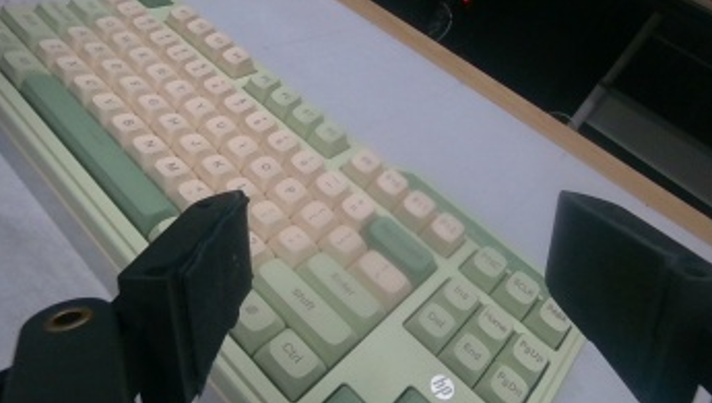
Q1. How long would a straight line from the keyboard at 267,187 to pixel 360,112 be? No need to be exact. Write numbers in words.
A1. fifteen centimetres

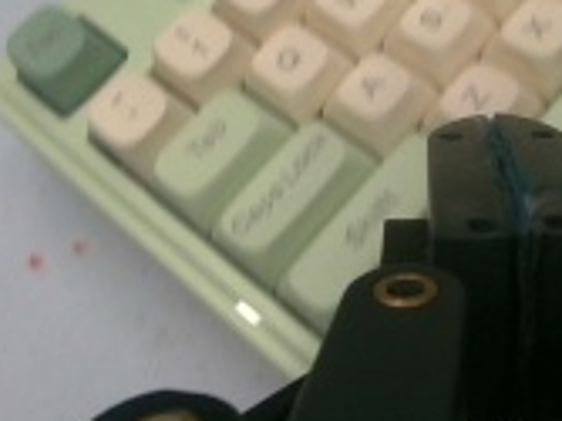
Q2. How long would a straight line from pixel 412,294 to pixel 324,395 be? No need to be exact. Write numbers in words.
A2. two centimetres

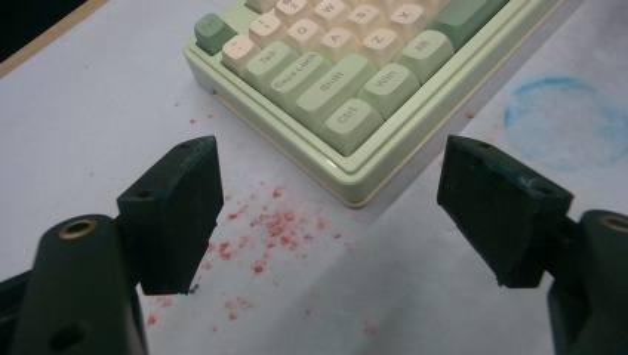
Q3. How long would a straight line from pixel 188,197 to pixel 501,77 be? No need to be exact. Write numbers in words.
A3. twenty-three centimetres

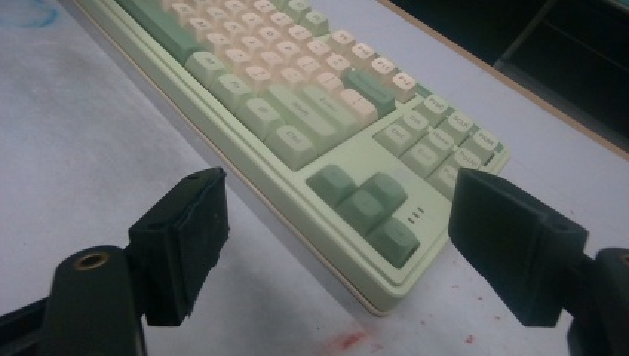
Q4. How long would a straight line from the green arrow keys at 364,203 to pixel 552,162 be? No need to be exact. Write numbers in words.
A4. twenty-five centimetres

